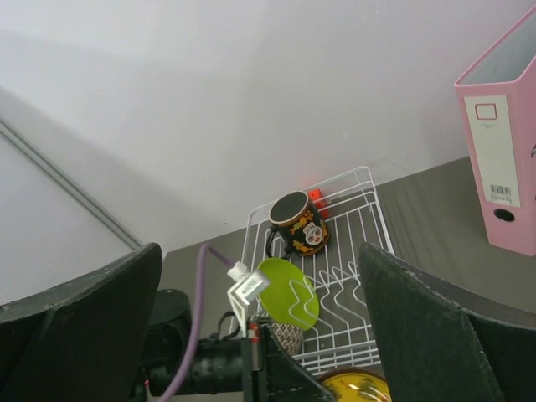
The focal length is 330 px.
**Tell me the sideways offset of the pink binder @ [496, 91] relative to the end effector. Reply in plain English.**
Looks like 0.273 meters to the right.

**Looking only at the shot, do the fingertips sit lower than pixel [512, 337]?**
No.

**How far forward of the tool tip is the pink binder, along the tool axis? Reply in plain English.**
About 0.264 meters, forward only.

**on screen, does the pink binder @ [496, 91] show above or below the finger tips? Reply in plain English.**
In the image, the pink binder @ [496, 91] is above the finger tips.

